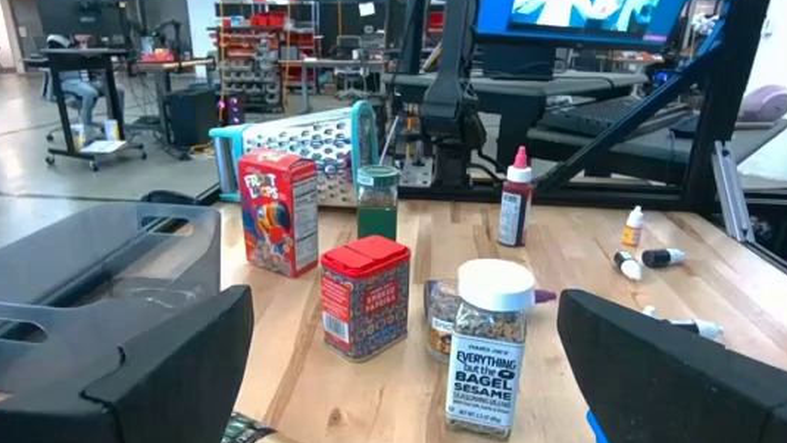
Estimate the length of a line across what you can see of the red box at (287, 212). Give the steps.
Actual size ≈ 8.7 cm
Edges: (241, 212), (317, 212)
Apparent size = 317 − 241 = 76 px
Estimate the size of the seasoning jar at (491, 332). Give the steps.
Actual size ≈ 12.3 cm
Edges: (480, 432), (499, 261)
Apparent size = √((499 − 480)² + (432 − 261)²) = 172 px
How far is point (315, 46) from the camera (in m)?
4.016
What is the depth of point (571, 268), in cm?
56.9
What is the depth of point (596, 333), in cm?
9.2
